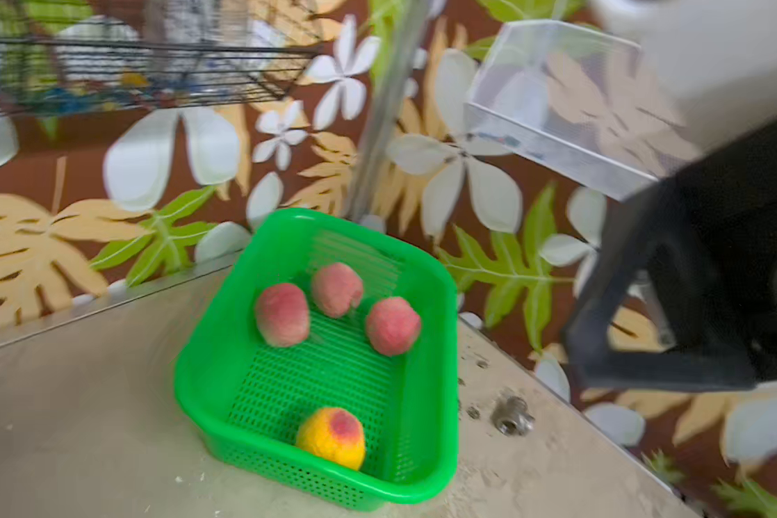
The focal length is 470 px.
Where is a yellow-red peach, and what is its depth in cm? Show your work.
Pixel: (331, 436)
Opposite edges: (303, 422), (366, 447)
Apparent size = sqrt((366 - 303)^2 + (447 - 422)^2) = 68 px
Actual size ≈ 6.4 cm
Distance = focal length * actual size / apparent size = 470 * 6.4 / 68 = 44.2 cm
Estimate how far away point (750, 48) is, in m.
0.12
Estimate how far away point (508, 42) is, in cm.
54.2
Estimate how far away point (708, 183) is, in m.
0.14
